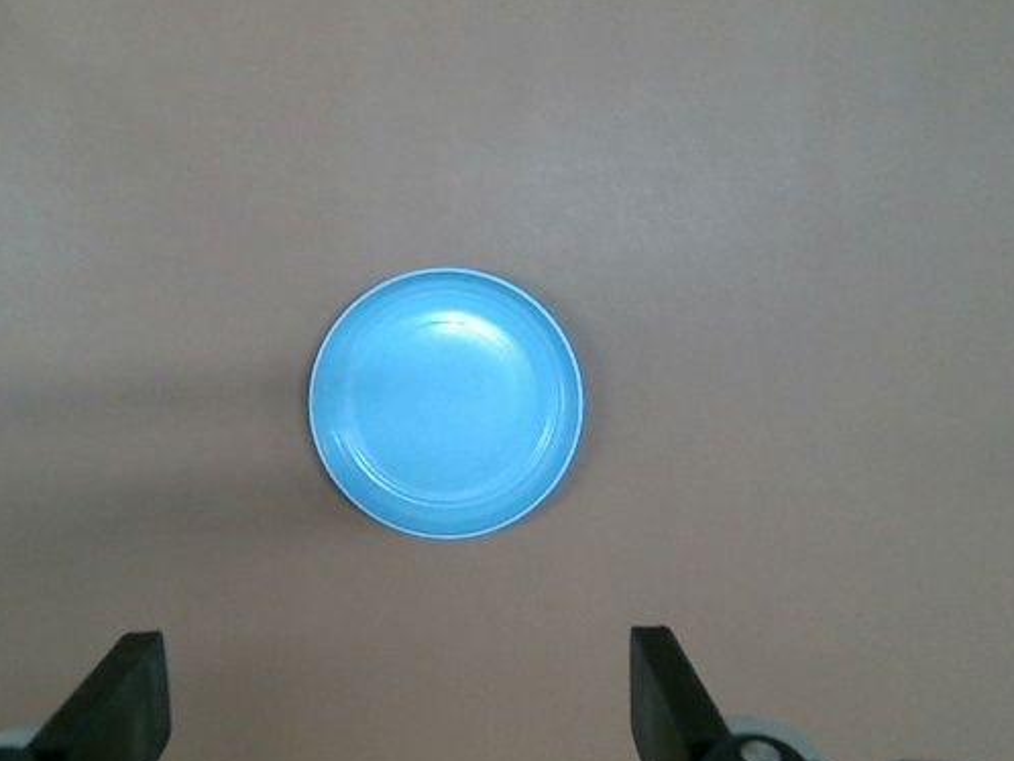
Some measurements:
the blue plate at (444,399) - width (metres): 0.199
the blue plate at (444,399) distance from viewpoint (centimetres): 58.5
